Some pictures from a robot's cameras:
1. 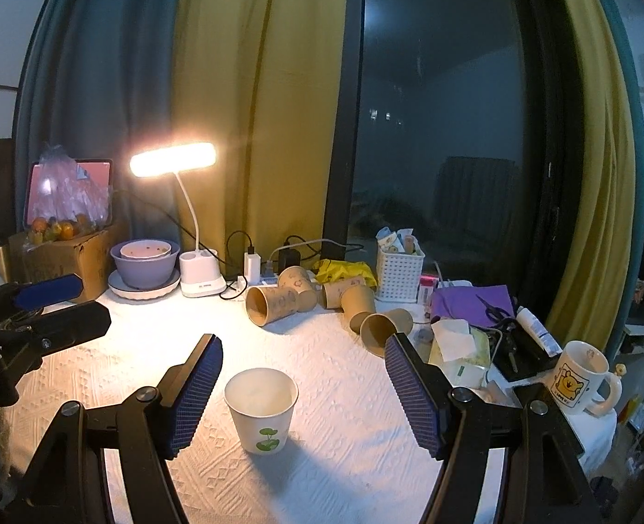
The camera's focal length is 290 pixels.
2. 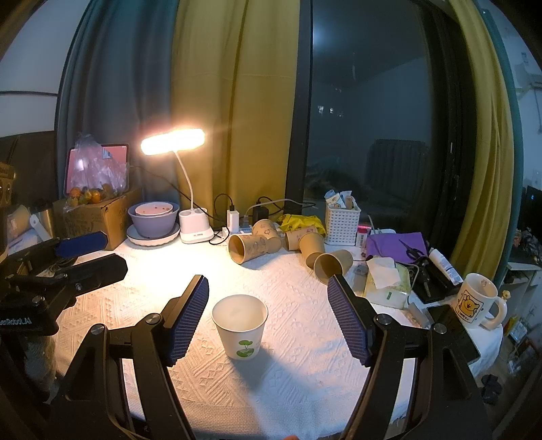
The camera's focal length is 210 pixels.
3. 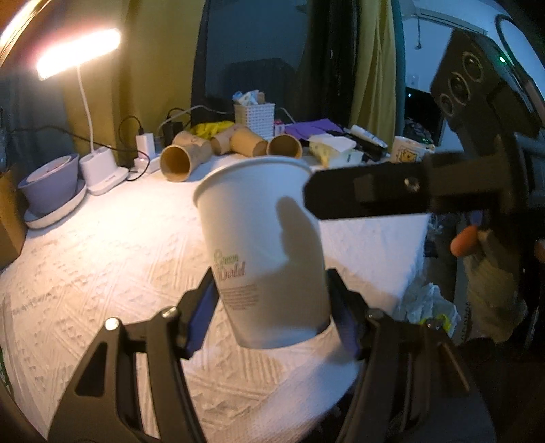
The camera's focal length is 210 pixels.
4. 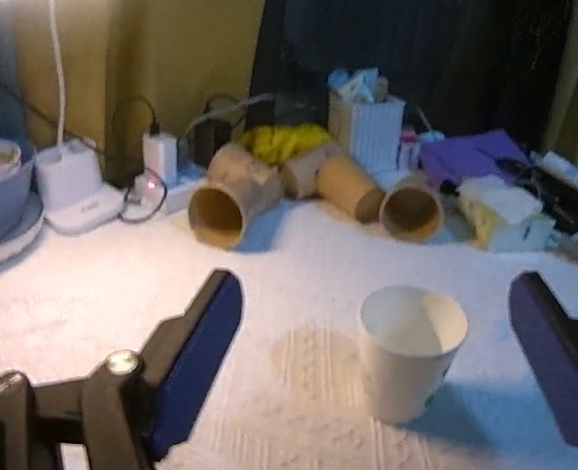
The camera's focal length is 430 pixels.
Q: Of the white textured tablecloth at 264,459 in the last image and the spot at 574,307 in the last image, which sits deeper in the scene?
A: The spot at 574,307 in the last image.
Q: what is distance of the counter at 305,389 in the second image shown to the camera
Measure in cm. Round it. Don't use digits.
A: Twenty-one centimetres.
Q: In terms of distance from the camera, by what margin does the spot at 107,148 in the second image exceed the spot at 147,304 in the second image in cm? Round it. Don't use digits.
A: Nineteen centimetres.
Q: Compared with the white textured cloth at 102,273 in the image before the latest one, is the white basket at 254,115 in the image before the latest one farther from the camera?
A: Yes.
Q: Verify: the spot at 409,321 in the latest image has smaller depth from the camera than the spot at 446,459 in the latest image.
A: No.
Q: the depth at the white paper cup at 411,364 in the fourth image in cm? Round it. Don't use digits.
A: Twenty-four centimetres.
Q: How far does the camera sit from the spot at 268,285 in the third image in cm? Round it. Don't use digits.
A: Eight centimetres.
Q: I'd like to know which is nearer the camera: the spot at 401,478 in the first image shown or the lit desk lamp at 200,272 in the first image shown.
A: The spot at 401,478 in the first image shown.
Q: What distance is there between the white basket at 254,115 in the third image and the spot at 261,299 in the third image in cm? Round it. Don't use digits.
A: Fifty-eight centimetres.
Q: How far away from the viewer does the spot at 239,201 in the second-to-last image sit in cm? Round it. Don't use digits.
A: Nine centimetres.
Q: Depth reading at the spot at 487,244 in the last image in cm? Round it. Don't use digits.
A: Forty-eight centimetres.
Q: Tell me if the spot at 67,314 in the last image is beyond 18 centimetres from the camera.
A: Yes.
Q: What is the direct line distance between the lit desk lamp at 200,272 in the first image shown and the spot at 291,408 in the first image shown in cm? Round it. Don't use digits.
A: Forty-six centimetres.
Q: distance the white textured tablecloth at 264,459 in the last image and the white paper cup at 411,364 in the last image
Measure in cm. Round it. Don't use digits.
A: Twelve centimetres.
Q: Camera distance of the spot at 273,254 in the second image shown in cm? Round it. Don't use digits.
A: Fifty-seven centimetres.
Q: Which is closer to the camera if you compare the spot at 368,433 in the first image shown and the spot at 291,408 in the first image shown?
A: The spot at 291,408 in the first image shown.
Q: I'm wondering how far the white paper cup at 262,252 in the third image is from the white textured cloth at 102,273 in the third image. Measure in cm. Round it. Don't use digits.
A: Twenty-two centimetres.
